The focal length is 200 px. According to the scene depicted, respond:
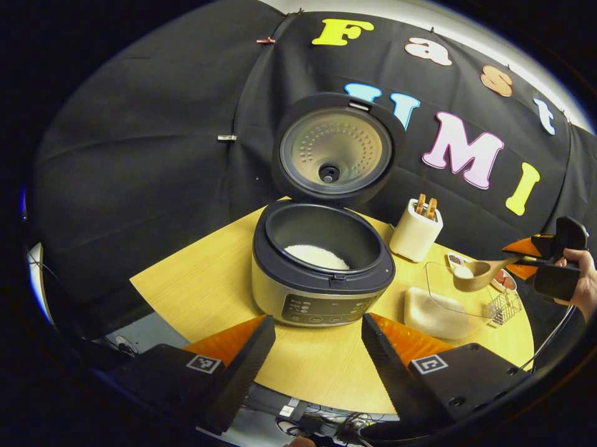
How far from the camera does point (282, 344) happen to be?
261 mm

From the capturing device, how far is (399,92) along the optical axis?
1.904ft

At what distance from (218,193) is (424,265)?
97.1 cm

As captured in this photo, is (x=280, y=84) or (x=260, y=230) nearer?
(x=260, y=230)

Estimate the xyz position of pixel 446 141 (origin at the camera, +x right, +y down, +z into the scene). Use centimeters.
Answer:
(60.2, -39.9, 58.4)

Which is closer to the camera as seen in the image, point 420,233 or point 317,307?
point 317,307

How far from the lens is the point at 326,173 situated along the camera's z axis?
36.2 cm

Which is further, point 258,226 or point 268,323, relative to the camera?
point 258,226

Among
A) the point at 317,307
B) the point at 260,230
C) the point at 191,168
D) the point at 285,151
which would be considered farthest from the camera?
the point at 191,168

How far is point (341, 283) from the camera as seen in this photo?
231 millimetres

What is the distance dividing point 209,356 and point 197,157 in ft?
2.86

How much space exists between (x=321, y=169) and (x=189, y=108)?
0.66 meters

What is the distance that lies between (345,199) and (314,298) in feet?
0.81

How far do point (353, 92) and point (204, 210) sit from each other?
92.7cm

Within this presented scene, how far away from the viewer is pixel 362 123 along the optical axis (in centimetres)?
27.5

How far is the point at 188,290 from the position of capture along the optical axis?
1.032ft

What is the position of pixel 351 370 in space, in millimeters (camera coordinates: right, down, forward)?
(76, 267, 224)

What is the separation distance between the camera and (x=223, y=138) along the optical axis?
807 millimetres

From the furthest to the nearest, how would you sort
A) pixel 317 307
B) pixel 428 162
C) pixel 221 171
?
pixel 221 171 → pixel 428 162 → pixel 317 307

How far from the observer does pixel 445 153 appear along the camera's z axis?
1.988 feet

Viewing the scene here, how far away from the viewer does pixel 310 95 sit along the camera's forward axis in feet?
0.80

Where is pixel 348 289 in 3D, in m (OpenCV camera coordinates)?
(0.059, 0.091, 0.223)

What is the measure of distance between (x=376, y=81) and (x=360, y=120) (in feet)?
2.13
